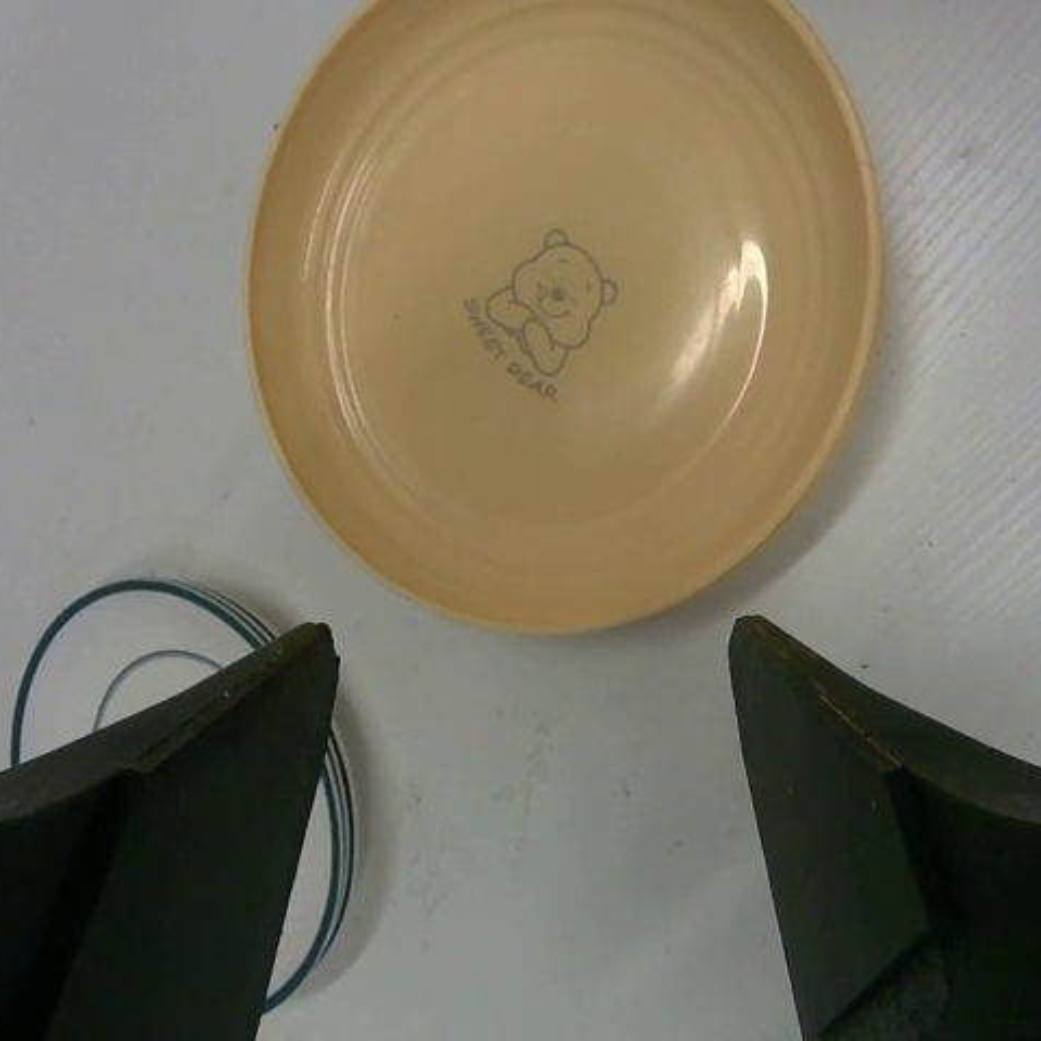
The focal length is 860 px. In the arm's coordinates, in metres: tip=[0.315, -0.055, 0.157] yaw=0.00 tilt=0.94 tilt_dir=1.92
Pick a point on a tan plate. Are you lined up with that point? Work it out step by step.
Tan plate: pixel (564, 248)
Going straight down, the gripper lands at: (689, 592)
Offset right in the picture ≈ -0.042 m
Offset up in the picture ≈ 0.102 m
Picture right, in the arm's axes = (cos(yaw), sin(yaw)) = (cos(0.00), sin(0.00)) = (1.000, 0.000)
Picture up, in the arm's axes = (-sin(yaw), cos(yaw)) = (0.000, 1.000)
Move = offset right × picture right + offset up × picture up = -0.042 × (1.000, 0.000) + 0.102 × (0.000, 1.000) = (-0.042, 0.102) m
Target = tip + move = (0.315, -0.055) + (-0.042, 0.102) = (0.273, 0.047) m
Distance to move = √((-0.042)² + 0.102²) = 0.110 m
Lined up (within 0.02 m)? 0.110 ≥ 0.02, so no
